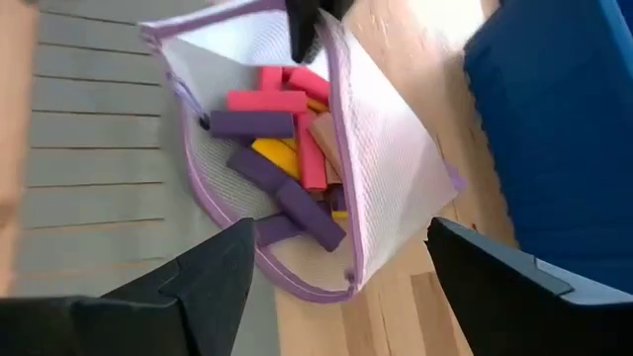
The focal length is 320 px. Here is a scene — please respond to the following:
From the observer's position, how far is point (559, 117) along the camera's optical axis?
343 mm

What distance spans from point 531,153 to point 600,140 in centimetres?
8.4

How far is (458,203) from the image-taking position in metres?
0.403

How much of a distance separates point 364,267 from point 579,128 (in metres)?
0.281

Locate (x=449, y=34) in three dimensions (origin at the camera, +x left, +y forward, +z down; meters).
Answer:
(-0.203, 0.490, -0.223)

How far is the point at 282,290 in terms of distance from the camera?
290 mm

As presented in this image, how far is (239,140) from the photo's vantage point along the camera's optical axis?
30.6cm

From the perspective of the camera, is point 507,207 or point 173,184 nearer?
point 173,184

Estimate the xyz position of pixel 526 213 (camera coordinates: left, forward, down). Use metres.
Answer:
(-0.267, 0.406, 0.043)

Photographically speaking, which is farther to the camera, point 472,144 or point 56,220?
point 472,144

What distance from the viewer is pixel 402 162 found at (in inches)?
10.26

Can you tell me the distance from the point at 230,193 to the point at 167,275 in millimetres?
237

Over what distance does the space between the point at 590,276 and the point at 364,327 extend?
9.61 inches

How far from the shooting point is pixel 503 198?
1.433ft

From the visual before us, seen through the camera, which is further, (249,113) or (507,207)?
(507,207)

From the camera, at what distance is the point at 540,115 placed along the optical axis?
0.367m

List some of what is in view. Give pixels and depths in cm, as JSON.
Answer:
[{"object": "blocks", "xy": [283, 165], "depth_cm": 30.3}]

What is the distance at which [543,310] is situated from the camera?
0.061m
